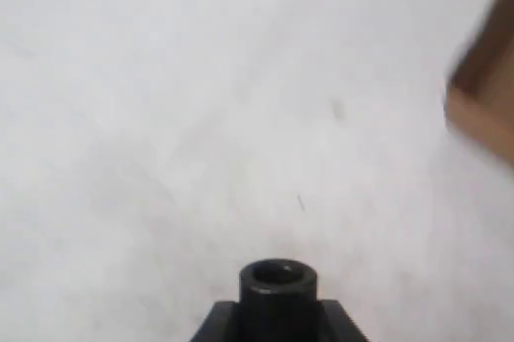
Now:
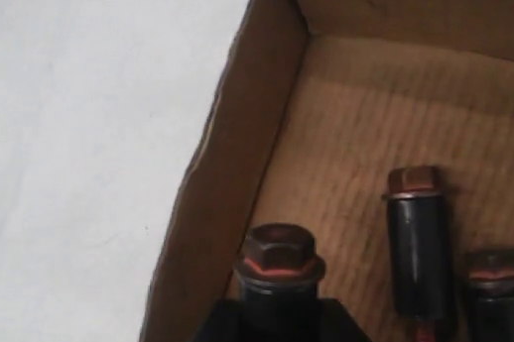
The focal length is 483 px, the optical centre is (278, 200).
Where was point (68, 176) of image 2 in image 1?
out of view
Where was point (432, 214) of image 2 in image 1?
out of view
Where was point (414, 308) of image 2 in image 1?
out of view
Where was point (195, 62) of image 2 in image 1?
out of view
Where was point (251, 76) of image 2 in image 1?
out of view
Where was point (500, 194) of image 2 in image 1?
out of view
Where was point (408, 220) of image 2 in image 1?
out of view
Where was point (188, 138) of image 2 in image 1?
out of view
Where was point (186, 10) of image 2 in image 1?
out of view
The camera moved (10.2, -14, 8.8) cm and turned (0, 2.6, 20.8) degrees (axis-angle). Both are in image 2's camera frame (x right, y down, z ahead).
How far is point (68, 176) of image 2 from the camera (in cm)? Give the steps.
Match in image 1: out of view, so can't triangulate
Depth ≈ 20.7 cm
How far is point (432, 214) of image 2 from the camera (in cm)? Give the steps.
Match in image 1: out of view, so can't triangulate
Depth ≈ 14.7 cm
